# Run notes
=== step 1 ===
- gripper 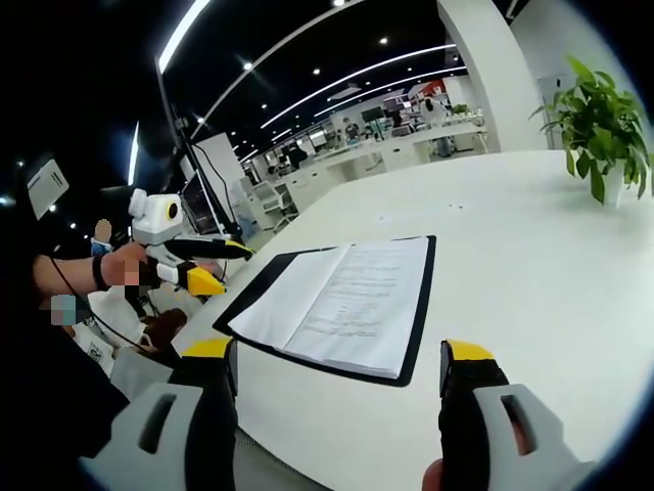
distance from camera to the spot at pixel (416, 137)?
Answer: That's 2.30 metres.
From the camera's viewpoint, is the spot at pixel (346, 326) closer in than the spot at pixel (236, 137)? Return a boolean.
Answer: true
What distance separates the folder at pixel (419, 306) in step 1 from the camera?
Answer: Close to 0.29 metres.
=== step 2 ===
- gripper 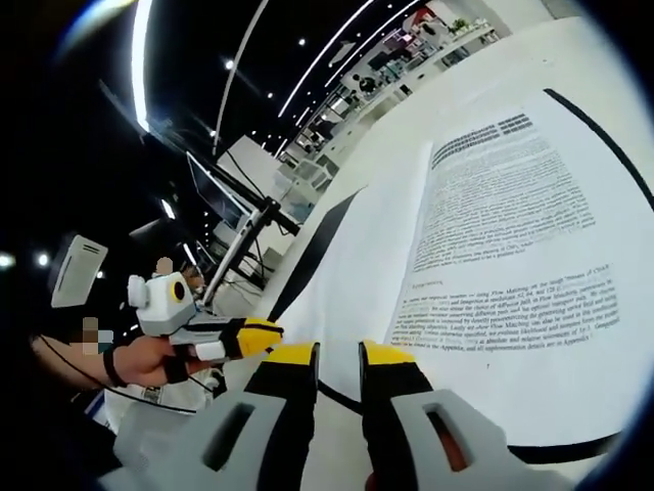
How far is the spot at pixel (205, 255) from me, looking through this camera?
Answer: Roughly 1.31 metres from the viewpoint.
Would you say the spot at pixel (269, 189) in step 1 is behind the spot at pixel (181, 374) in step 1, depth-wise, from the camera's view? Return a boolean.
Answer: true
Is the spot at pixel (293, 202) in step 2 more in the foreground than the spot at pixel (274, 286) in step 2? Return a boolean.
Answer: false
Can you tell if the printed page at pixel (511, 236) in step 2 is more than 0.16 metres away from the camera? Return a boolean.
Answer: false
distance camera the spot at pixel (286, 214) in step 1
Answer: Depth: 3.53 metres.
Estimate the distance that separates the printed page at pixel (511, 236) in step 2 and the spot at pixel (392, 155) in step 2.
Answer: They're about 0.34 metres apart.
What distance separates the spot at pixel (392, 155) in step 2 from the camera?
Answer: Roughly 0.38 metres from the viewpoint.
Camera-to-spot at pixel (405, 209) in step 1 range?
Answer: I'd estimate 0.60 metres.
